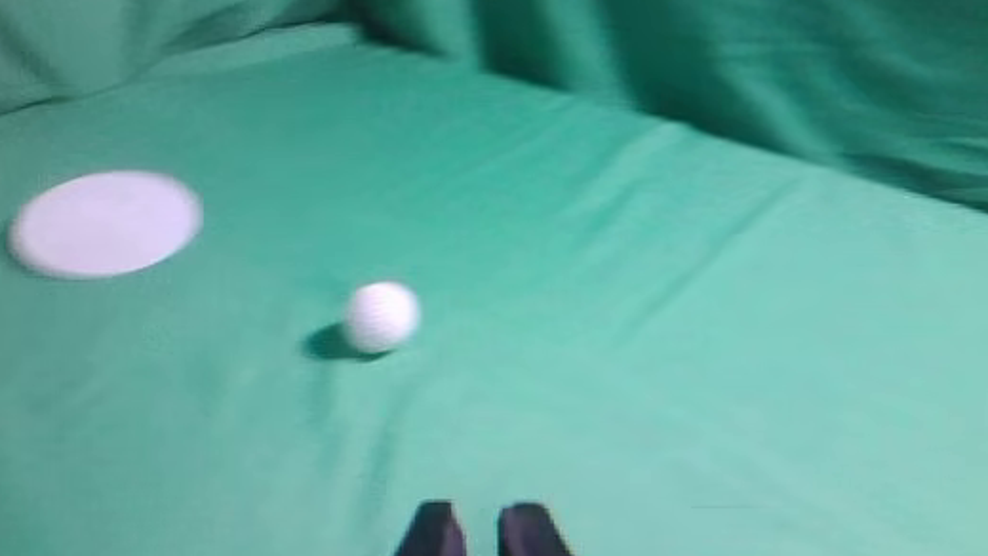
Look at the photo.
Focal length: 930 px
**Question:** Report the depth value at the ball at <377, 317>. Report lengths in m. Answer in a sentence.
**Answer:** In camera coordinates, the ball at <377, 317> has a depth of 0.536 meters.

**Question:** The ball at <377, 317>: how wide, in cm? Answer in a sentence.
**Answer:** To fit around the ball at <377, 317>, the fingers should spread 4.4 centimeters.

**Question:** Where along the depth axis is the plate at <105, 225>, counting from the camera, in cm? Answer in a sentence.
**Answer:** The plate at <105, 225> has a depth from the camera of 67.4 centimeters.

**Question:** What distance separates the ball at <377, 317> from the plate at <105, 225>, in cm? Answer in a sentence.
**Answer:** The real-world distance between the ball at <377, 317> and the plate at <105, 225> is approximately 25.9 centimeters.

